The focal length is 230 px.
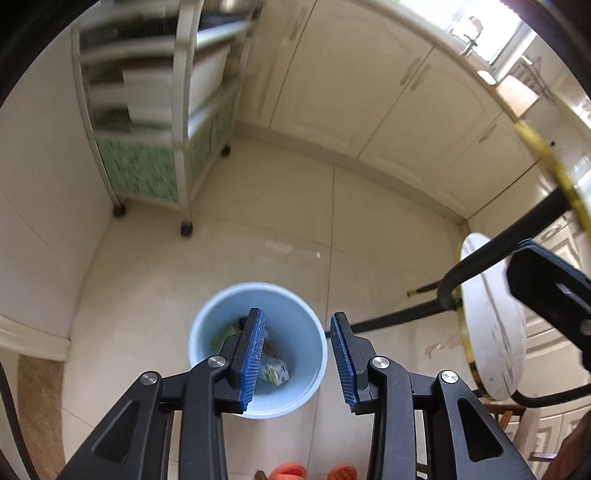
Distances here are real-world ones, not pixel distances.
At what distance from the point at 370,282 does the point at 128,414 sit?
0.95 metres

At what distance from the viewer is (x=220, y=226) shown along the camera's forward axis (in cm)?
85.8

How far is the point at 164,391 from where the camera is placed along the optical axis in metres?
0.06

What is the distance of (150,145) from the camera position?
0.52 metres

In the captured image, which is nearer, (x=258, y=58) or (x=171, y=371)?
(x=171, y=371)

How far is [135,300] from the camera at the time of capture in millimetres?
635

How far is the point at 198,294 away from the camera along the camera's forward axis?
0.71 metres

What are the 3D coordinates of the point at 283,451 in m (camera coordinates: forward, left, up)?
(0.516, 0.040, -0.630)

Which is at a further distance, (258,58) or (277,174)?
(277,174)

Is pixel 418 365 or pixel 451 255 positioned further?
pixel 451 255

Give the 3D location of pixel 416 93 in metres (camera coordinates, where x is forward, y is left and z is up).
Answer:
(0.740, -0.473, 0.601)

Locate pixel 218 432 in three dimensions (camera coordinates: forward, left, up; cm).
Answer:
(4.9, 2.2, -5.4)

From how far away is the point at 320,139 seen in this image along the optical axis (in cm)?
106.3

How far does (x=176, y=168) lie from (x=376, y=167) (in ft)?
3.07

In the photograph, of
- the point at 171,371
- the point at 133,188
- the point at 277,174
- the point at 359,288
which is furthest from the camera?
the point at 277,174

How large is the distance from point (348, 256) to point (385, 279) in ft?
0.62

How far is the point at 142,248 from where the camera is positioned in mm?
725

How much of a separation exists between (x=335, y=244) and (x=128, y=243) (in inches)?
31.38

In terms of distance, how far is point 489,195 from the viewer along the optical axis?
3.439ft

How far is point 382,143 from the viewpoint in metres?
1.01

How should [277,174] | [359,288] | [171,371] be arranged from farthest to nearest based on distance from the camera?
[277,174] → [359,288] → [171,371]

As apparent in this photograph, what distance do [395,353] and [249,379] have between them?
2.949ft
